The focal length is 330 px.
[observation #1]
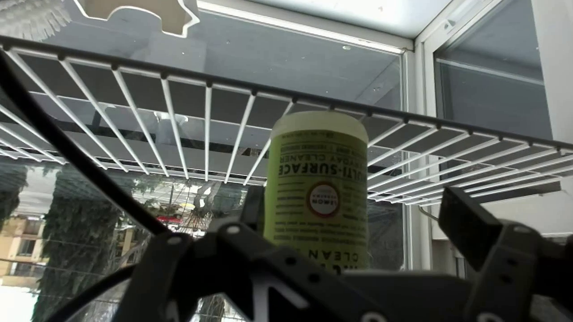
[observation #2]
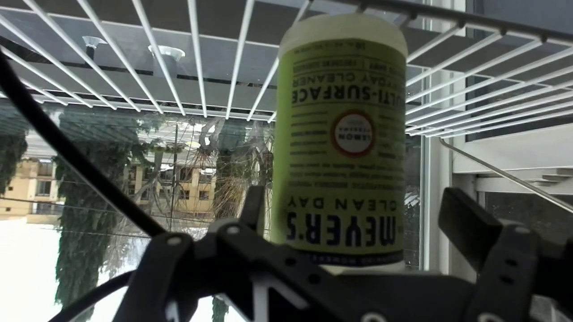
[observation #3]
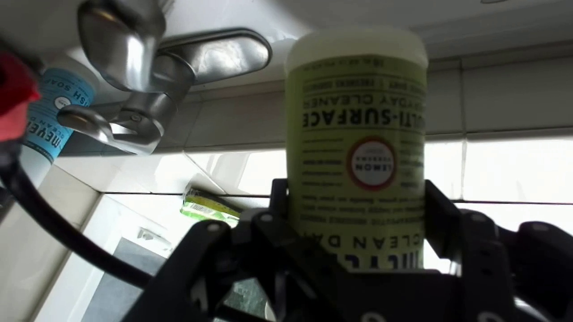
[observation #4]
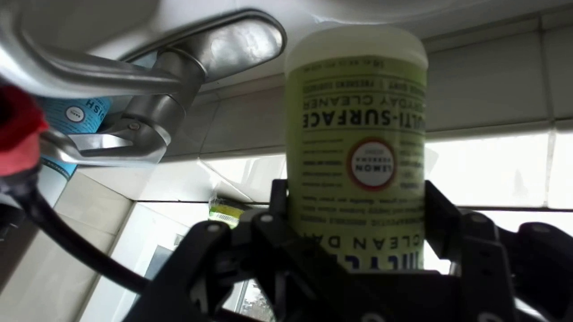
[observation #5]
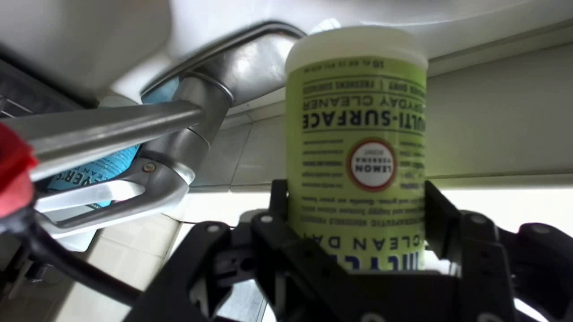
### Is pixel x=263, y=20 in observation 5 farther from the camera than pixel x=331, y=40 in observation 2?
Yes

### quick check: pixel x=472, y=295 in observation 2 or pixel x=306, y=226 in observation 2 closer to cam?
Pixel x=472, y=295 in observation 2

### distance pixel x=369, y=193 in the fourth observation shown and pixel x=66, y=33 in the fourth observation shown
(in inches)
Roughly 16.1 inches

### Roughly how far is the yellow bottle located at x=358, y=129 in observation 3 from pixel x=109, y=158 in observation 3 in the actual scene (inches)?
Roughly 17.5 inches

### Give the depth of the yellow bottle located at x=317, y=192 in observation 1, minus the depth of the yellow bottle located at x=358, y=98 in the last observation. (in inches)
2.4 inches

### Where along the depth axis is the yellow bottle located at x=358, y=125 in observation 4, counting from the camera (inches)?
Roughly 5.0 inches

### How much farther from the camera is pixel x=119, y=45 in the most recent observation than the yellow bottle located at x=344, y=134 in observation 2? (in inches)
6.8 inches

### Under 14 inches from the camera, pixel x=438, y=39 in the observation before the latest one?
Yes

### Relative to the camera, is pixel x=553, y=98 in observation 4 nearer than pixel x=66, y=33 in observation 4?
Yes

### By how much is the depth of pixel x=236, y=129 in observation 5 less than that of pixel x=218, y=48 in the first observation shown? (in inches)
11.0 inches

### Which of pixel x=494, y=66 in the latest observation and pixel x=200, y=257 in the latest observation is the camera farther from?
Pixel x=494, y=66 in the latest observation

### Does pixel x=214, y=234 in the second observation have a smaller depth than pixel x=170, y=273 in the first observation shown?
No

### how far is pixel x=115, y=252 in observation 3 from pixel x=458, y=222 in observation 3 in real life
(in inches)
Roughly 27.1 inches

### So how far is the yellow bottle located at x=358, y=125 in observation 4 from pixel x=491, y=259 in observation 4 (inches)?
Roughly 2.5 inches

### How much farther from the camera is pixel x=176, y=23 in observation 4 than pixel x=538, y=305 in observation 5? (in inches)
8.1 inches

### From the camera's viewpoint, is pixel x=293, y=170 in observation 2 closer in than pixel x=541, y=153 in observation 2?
Yes

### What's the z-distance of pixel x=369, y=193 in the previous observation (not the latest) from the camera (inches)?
Roughly 4.9 inches

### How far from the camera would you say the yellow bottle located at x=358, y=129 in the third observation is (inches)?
Roughly 5.1 inches

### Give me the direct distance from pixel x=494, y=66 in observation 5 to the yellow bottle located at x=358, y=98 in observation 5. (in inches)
Roughly 4.6 inches

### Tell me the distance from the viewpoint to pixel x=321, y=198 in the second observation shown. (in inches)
Roughly 5.6 inches

